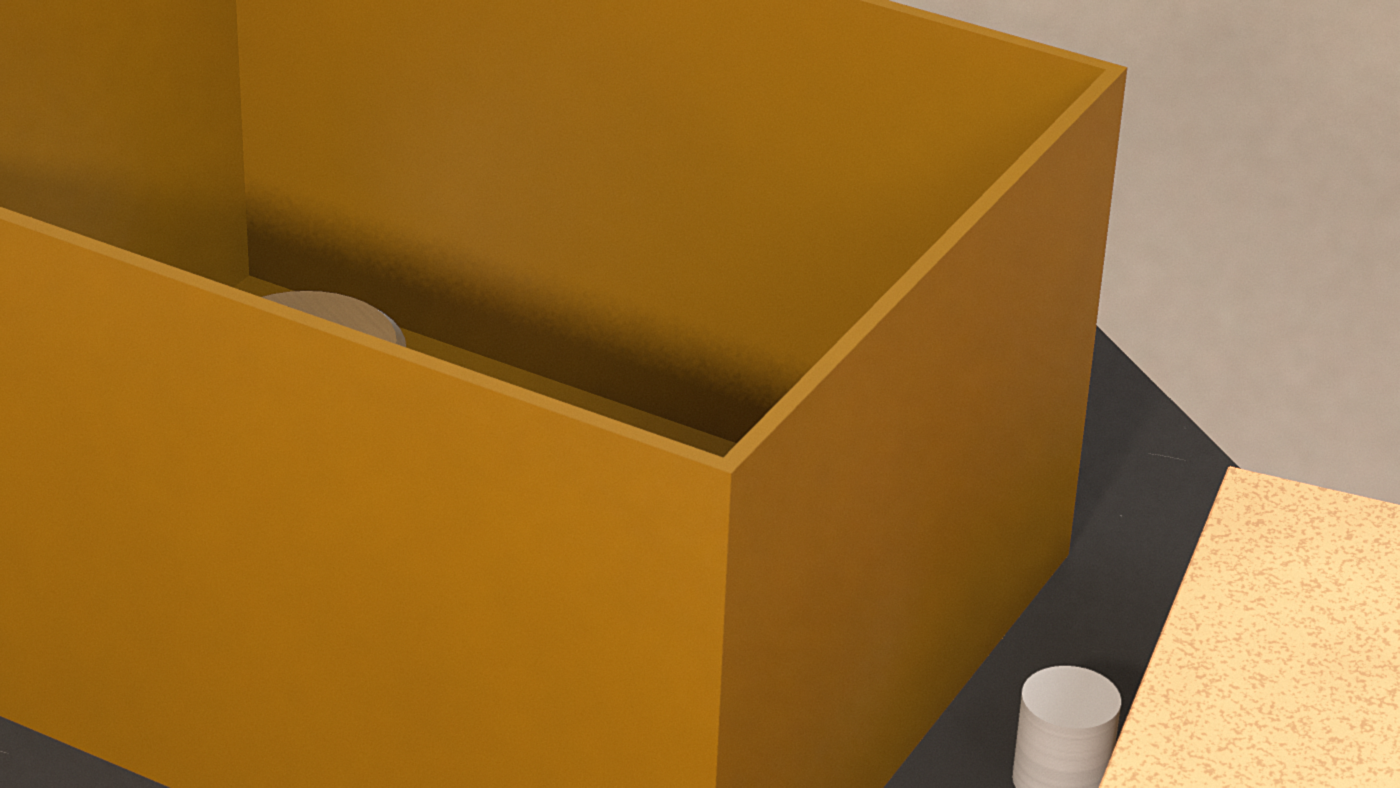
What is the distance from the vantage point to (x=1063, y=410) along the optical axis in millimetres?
1264

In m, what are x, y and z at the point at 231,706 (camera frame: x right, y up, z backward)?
(-0.162, -0.108, -1.154)

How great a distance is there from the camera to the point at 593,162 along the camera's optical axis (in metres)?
1.346

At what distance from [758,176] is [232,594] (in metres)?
0.299

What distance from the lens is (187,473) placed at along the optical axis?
1.107 metres

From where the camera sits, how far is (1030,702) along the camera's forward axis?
1189 mm

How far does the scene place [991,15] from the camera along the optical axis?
3690 mm

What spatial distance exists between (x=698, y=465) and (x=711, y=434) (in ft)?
1.292

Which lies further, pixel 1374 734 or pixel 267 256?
pixel 267 256

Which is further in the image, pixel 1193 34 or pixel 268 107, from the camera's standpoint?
pixel 1193 34

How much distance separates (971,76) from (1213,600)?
0.221 metres

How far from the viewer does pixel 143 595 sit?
114.9 cm

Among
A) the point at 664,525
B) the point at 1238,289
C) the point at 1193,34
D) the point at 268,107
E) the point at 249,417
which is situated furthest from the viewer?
the point at 1193,34

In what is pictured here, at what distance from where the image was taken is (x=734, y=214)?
1.323 meters

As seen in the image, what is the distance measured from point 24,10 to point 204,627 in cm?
27.6

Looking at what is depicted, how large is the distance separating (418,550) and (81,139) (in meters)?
0.341

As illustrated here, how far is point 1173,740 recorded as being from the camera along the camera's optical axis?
108.6 cm

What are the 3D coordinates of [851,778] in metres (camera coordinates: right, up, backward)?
(0.053, -0.135, -1.172)

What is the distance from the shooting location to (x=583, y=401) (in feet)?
4.601

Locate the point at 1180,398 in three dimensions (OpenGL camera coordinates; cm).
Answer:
(44.3, -0.4, -306.8)

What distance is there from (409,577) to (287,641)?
6.8 cm

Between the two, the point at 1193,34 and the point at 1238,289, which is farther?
the point at 1193,34

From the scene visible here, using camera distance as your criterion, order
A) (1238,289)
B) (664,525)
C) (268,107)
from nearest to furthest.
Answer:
1. (664,525)
2. (268,107)
3. (1238,289)
